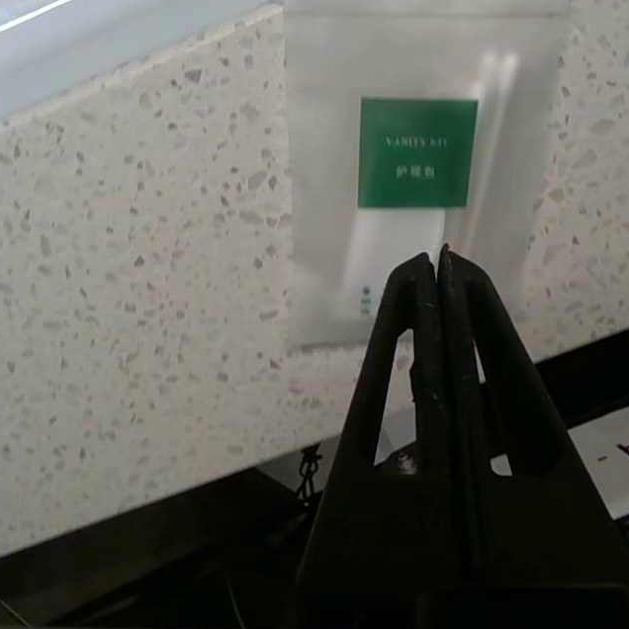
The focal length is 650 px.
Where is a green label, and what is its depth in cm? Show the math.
Location: (415, 129)
Edge pixels: (359, 152), (472, 153)
Size in the image = √((472 − 359)² + (153 − 152)²) = 113 px
Physical size ≈ 2.9 cm
Depth = focal length × physical size / size in the image = 650 × 2.9 / 113 = 16.7 cm
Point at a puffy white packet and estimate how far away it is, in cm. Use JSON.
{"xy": [419, 59], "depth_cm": 15.6}
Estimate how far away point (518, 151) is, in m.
0.172
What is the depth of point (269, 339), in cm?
19.4
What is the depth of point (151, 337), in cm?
19.0
